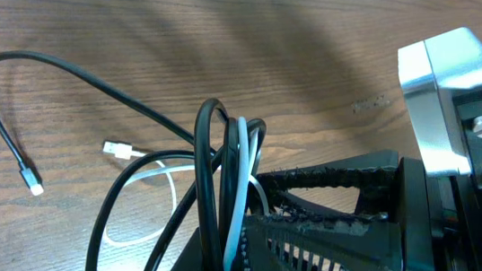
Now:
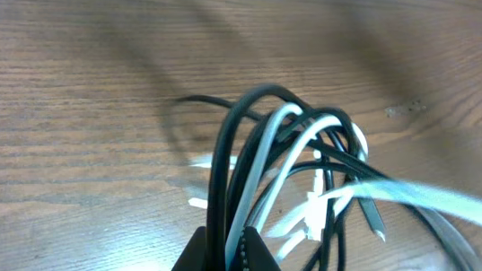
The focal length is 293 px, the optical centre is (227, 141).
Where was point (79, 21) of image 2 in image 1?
[50, 28]
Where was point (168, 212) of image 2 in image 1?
[145, 210]
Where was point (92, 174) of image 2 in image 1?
[67, 176]
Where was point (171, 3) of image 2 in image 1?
[141, 8]
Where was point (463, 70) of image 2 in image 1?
hidden
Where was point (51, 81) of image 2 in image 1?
[23, 86]
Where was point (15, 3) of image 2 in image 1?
out of view
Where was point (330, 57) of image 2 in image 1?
[297, 57]
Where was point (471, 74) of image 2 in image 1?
hidden
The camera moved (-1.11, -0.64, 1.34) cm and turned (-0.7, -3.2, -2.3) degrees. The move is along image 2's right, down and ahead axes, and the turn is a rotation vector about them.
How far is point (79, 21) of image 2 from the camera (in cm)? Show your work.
In image 1: (50, 28)
Lens distortion: small
Without the rotation = (50, 28) rotated by (0.7, 3.2, 2.3) degrees = (75, 21)
Parallax in x = 75 − 79 = -4 px, too small to triangulate
Depth by eye ≈ 27.2 cm
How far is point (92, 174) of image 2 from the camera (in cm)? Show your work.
In image 1: (67, 176)
Lens distortion: small
Without the rotation = (67, 176) rotated by (0.7, 3.2, 2.3) degrees = (87, 166)
Parallax in y = 166 − 174 = -8 px, too small to triangulate
Depth by eye ≈ 26.8 cm
